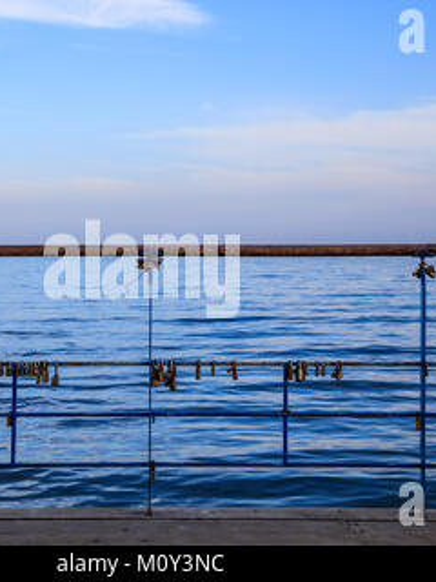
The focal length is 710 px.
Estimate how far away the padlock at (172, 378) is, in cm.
547.5
